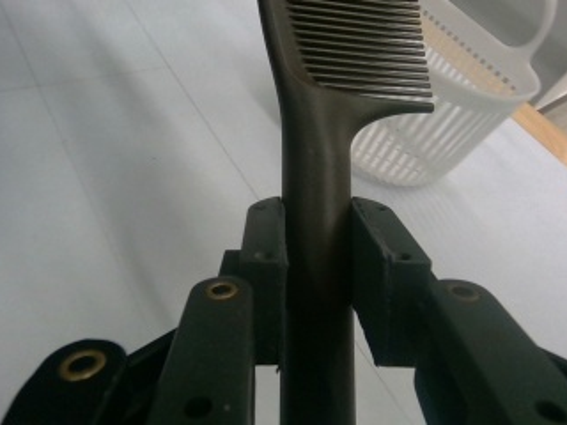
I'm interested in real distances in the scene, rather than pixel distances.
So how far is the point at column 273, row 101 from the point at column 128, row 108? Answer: My estimate is 4 inches.
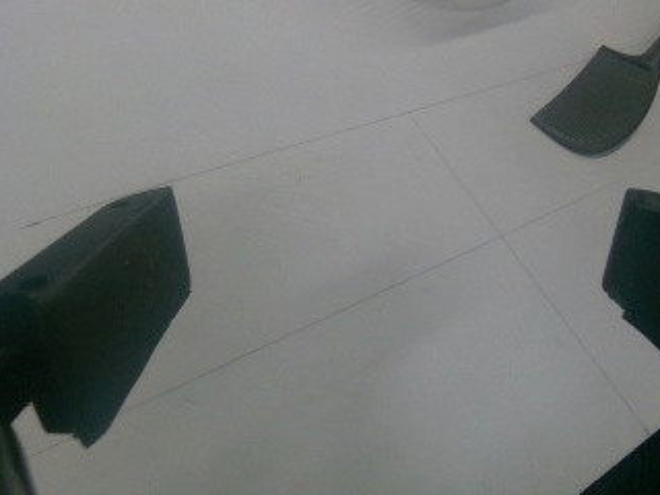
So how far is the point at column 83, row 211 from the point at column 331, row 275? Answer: My estimate is 4 inches.
